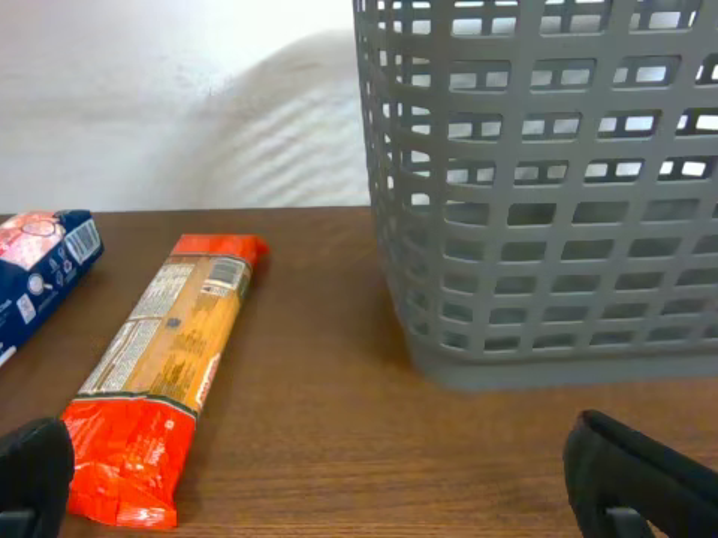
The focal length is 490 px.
Camera distance of pixel [57, 217]?
=> Roughly 43.6cm
Please give distance of pixel [549, 401] from pixel [112, 426].
=> Roughly 27.7cm
What is the depth separation between pixel [403, 504] and pixel [8, 307], the farther of the two?
=> Roughly 8.8cm
In terms of depth, which comes first from the camera: pixel [549, 401] or pixel [112, 426]?
=> Pixel [112, 426]
What's the distance between pixel [192, 348] and pixel [403, 504]?
=> Roughly 17.1cm
From the camera's point of view, how much farther is pixel [253, 21] than pixel [192, 348]?
=> Roughly 17.7cm
